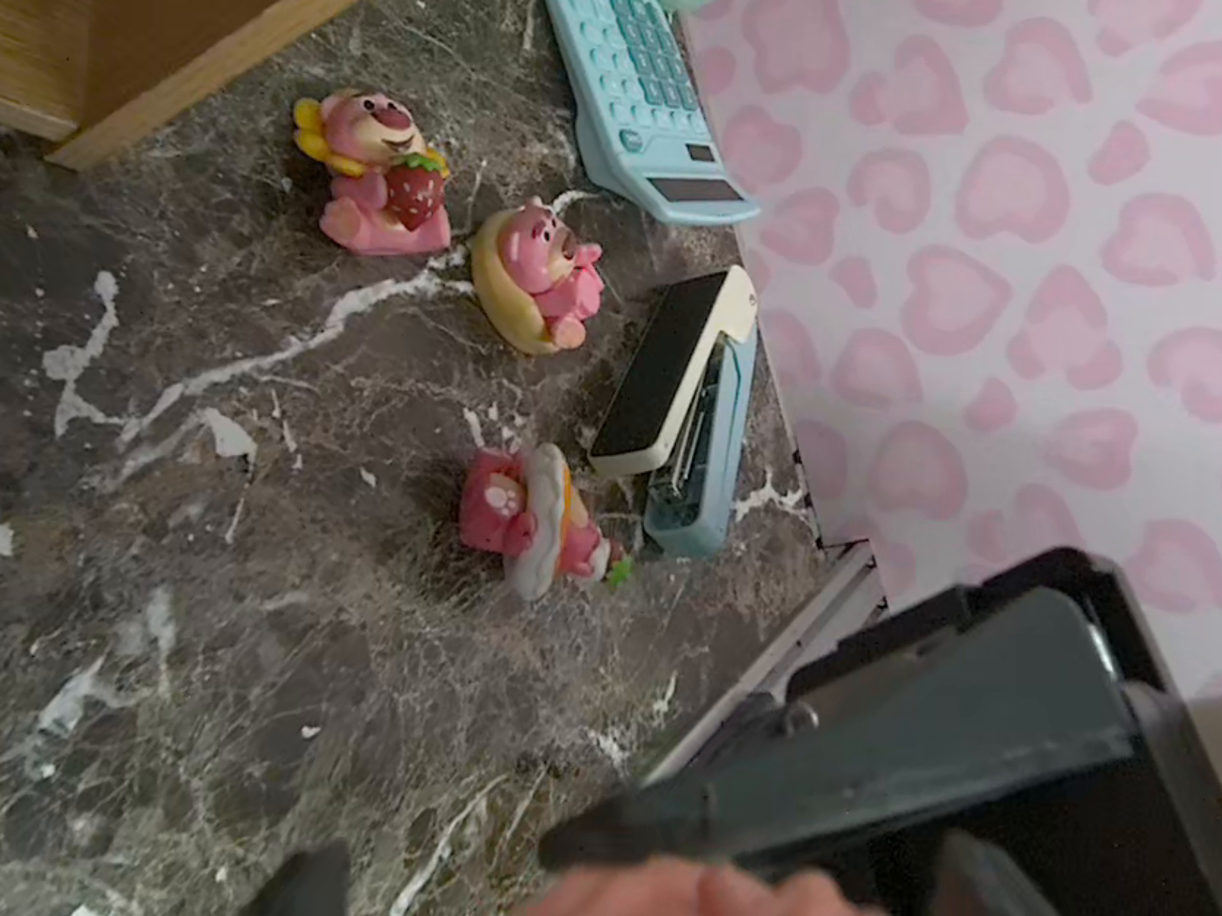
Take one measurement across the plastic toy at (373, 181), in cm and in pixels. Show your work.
True span ≈ 5.5 cm
Edges: (369, 92), (377, 255)
Span in pixels = √((377 − 369)² + (255 − 92)²) = 163 px
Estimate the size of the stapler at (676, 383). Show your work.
True span ≈ 13.2 cm
Edges: (652, 539), (693, 280)
Span in pixels = √((693 − 652)² + (539 − 280)²) = 262 px
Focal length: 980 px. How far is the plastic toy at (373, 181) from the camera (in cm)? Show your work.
Distance from the camera = focal length × true span / span in pixels = 980 × 5.5 / 163 = 33.1 cm
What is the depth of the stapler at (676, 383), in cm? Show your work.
Distance from the camera = focal length × true span / span in pixels = 980 × 13.2 / 262 = 49.4 cm
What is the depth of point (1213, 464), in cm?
62.9
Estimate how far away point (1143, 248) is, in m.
0.630
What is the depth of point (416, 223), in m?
0.343
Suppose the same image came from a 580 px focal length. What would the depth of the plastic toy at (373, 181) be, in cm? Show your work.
Distance from the camera = focal length × true span / span in pixels = 580 × 5.5 / 163 = 19.6 cm
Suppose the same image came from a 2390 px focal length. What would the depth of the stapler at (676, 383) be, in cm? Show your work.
Distance from the camera = focal length × true span / span in pixels = 2390 × 13.2 / 262 = 120.4 cm
